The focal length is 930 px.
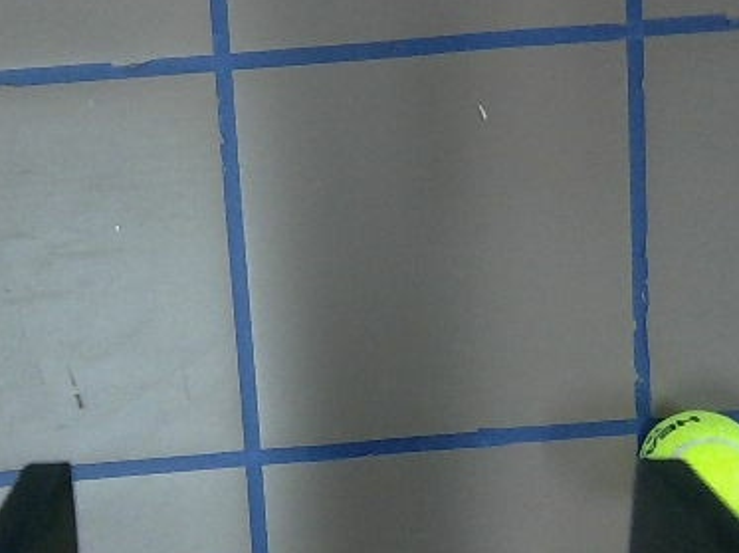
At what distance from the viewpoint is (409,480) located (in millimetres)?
572

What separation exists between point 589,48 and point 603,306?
0.499 feet

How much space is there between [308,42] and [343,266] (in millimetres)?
132

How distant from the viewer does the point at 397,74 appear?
537 mm

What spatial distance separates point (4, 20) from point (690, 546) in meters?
0.489

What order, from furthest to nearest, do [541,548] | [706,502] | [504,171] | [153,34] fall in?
[541,548], [504,171], [153,34], [706,502]

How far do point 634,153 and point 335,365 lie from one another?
0.216 meters

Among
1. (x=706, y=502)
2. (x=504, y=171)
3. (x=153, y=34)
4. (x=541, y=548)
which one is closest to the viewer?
(x=706, y=502)

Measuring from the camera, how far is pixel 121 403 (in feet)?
1.792

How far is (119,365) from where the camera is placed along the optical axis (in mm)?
543

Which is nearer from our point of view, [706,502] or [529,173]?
[706,502]

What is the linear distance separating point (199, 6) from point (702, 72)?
295 mm

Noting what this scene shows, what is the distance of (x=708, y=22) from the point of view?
0.553 meters

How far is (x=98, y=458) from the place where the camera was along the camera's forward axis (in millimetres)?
549

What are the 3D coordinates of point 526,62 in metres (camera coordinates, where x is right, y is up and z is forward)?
(0.090, 0.124, 0.544)

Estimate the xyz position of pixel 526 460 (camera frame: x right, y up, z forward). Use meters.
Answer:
(0.095, -0.112, 0.578)

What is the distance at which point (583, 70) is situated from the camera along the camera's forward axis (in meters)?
0.549

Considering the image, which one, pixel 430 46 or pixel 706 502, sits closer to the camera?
pixel 706 502

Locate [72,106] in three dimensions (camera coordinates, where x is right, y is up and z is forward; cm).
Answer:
(-17.1, 9.8, 51.8)

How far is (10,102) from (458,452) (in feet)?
1.106

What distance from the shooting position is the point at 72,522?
141 mm

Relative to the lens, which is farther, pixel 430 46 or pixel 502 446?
pixel 502 446

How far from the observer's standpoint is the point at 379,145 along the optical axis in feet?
1.777
